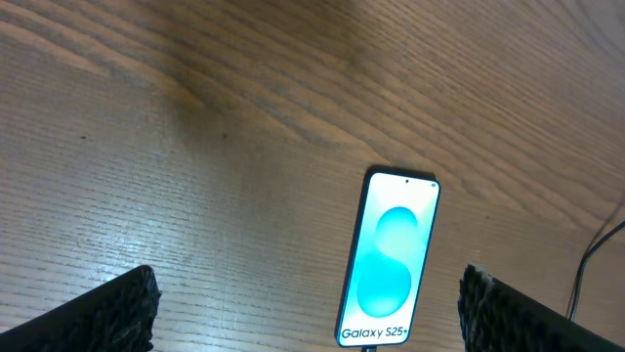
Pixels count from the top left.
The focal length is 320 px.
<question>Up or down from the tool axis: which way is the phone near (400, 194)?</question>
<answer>Shift down.</answer>
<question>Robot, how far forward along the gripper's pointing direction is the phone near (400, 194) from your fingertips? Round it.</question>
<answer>The phone near (400, 194): 0.17 m.</answer>
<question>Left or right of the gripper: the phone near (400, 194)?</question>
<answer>Confirmed: right.</answer>
